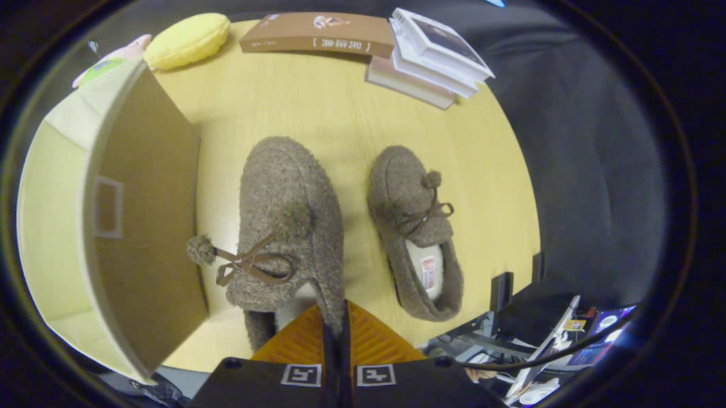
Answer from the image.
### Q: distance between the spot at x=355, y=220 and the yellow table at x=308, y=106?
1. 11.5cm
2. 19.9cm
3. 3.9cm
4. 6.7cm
2

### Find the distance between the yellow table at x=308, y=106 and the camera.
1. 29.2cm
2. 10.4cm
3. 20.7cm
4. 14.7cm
1

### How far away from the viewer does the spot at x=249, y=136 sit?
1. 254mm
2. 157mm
1

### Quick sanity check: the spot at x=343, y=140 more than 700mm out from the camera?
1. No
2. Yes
1

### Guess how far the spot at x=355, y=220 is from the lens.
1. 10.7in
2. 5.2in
1

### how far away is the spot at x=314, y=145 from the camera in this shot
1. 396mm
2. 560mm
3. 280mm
3

